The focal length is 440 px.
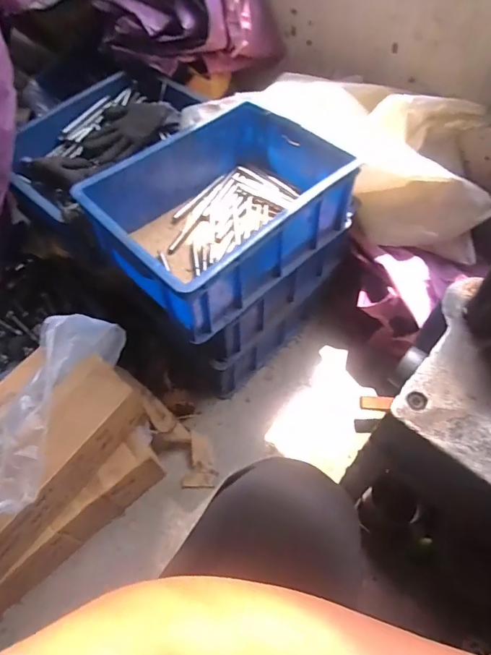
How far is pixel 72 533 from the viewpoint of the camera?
753 millimetres

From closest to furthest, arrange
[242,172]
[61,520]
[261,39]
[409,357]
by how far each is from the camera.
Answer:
[409,357]
[61,520]
[242,172]
[261,39]

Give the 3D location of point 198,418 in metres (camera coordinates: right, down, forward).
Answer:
(-0.098, 0.192, 0.924)

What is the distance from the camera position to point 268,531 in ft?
1.207

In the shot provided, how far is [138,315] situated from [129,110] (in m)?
0.421

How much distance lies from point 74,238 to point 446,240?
2.408ft

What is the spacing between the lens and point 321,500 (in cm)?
38.4

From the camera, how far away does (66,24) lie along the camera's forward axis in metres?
1.157

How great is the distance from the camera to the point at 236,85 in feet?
3.757

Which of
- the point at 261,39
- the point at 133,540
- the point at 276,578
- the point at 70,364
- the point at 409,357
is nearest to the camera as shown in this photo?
the point at 276,578

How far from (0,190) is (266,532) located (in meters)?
0.694

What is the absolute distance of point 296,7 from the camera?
3.443ft

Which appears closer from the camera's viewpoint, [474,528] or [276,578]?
[276,578]

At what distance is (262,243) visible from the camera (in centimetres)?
65.1

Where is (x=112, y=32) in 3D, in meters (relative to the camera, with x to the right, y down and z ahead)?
(-0.293, -0.646, 0.965)

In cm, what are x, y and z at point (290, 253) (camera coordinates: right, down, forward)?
(7.6, -12.5, 74.0)

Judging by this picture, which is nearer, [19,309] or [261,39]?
[19,309]

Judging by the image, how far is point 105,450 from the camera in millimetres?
740

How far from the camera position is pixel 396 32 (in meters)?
0.947

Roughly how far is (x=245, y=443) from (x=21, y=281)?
631mm

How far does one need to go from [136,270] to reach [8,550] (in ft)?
1.488

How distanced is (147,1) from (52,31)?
436 mm
